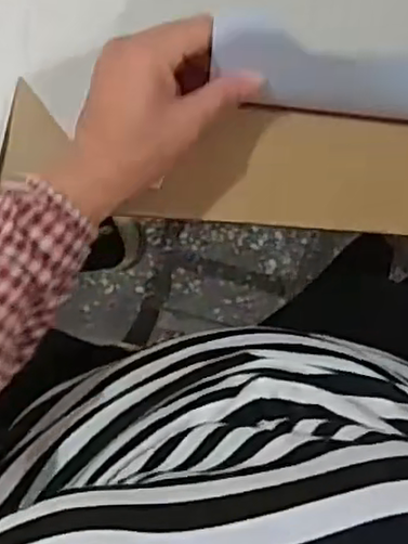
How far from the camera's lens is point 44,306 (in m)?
0.390

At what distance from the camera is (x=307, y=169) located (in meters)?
0.457

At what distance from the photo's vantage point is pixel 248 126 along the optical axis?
445 millimetres

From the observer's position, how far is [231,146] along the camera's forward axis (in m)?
0.447

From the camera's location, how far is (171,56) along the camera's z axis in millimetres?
380

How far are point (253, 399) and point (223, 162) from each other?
0.152 metres

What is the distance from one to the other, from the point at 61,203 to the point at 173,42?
104mm

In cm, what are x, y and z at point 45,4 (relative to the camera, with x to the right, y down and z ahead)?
(-9.9, -16.8, 44.6)

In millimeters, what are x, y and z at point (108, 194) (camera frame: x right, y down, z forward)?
(-51, -42, 389)

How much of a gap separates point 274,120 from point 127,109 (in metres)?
0.106

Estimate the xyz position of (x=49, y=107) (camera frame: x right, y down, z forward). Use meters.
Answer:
(-0.096, -0.102, 0.444)

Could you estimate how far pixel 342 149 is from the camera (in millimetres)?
453

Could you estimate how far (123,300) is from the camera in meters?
1.175

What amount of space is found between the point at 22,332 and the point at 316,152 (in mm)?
210

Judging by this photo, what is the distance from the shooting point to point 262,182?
45.7 centimetres

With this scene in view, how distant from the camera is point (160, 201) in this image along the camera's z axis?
0.444 metres

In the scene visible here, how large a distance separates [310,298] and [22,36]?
0.322 m
